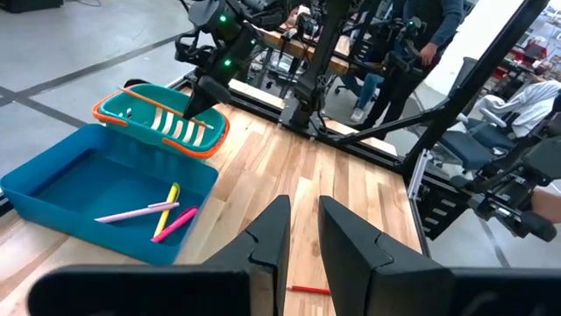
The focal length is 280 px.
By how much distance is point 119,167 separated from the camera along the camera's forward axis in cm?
53.9

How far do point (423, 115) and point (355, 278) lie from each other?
82.2cm

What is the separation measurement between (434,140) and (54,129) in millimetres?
1986

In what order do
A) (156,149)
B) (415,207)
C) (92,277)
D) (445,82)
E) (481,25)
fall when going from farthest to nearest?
(445,82)
(481,25)
(415,207)
(156,149)
(92,277)

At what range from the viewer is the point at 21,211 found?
39.3 centimetres

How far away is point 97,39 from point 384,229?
3.13 m

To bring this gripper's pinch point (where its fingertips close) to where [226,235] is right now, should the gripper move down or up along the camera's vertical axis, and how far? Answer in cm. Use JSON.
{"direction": "down", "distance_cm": 11.6}

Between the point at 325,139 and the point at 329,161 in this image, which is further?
the point at 325,139

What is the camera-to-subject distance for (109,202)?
1.555 ft

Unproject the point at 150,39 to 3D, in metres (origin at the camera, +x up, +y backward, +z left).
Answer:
(1.311, -3.074, 1.440)

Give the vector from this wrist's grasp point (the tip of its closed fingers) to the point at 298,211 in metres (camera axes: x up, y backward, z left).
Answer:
(-0.091, -0.509, -0.025)

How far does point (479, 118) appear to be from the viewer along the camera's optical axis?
9.533ft

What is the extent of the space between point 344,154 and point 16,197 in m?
0.76

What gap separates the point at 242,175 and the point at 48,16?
10.876 ft

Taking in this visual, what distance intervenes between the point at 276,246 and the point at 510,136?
341.0 cm

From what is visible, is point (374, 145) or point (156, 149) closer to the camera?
point (156, 149)

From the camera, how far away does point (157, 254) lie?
1.327ft

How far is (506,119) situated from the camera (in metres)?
2.72

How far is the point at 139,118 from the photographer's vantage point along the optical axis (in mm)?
637

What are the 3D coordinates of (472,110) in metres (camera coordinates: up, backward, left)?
(0.531, -2.985, -2.022)

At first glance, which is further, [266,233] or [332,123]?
[332,123]

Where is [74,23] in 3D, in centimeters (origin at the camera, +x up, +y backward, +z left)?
(135.4, -277.9, 206.2)

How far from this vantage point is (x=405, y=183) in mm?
873

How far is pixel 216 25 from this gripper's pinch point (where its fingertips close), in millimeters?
418

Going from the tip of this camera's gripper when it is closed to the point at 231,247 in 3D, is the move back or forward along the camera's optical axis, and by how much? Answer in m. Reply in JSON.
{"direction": "back", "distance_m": 0.043}

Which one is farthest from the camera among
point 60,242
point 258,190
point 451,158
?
point 451,158

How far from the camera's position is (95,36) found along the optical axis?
2.72 metres
